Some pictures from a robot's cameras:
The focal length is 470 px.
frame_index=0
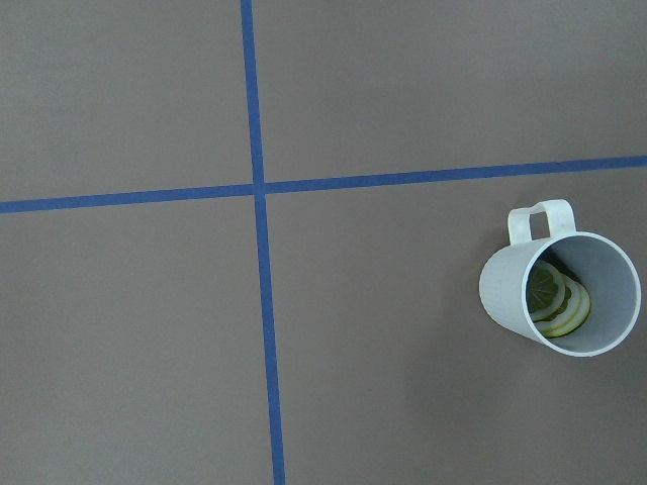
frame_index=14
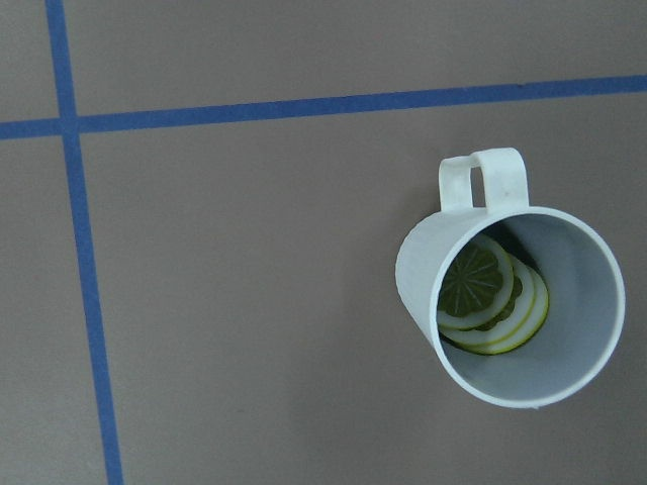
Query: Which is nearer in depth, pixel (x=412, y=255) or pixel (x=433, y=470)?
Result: In the comparison between pixel (x=412, y=255) and pixel (x=433, y=470), the closer to the camera is pixel (x=412, y=255).
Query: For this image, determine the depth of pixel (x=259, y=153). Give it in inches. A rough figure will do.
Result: Relative to the camera, pixel (x=259, y=153) sits at a depth of 11 inches.
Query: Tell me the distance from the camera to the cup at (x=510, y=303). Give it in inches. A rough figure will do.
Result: In camera coordinates, the cup at (x=510, y=303) has a depth of 10 inches.
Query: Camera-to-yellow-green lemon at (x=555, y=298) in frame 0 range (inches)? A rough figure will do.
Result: In camera coordinates, the yellow-green lemon at (x=555, y=298) in frame 0 has a depth of 15 inches.
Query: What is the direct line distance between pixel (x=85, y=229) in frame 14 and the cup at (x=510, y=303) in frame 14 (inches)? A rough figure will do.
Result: Between pixel (x=85, y=229) in frame 14 and the cup at (x=510, y=303) in frame 14, the distance is 10 inches.
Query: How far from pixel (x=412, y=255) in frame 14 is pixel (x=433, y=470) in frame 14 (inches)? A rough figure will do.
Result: The real-world distance between pixel (x=433, y=470) in frame 14 and pixel (x=412, y=255) in frame 14 is approximately 6 inches.
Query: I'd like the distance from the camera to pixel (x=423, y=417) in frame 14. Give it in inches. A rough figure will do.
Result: Pixel (x=423, y=417) in frame 14 has a depth from the camera of 12 inches.
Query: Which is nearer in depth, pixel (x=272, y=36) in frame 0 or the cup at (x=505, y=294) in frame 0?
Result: Weighing pixel (x=272, y=36) in frame 0 against the cup at (x=505, y=294) in frame 0 for camera distance, the nearer is the cup at (x=505, y=294) in frame 0.
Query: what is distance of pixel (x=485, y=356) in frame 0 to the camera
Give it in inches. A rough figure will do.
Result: The z-distance from the camera to pixel (x=485, y=356) in frame 0 is 16 inches.
